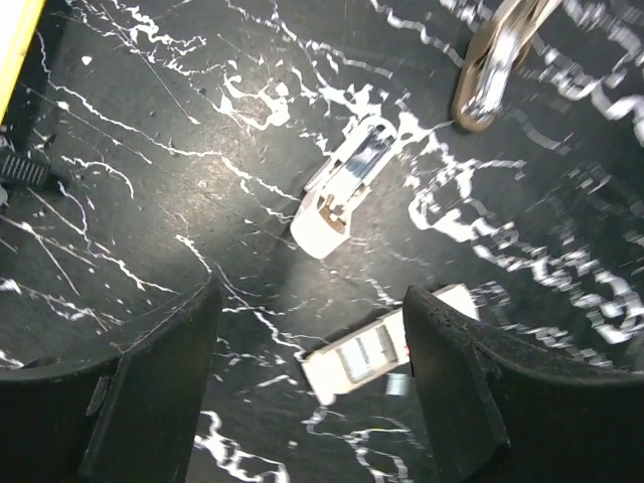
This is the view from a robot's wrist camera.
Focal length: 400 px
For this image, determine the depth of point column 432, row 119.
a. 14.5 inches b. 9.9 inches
b
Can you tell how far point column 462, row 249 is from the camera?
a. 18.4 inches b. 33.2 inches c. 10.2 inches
c
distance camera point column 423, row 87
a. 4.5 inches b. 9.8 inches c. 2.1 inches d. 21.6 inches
b
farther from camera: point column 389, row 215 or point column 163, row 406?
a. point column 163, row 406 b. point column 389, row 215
b
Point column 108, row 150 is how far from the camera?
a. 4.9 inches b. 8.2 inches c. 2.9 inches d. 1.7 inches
b
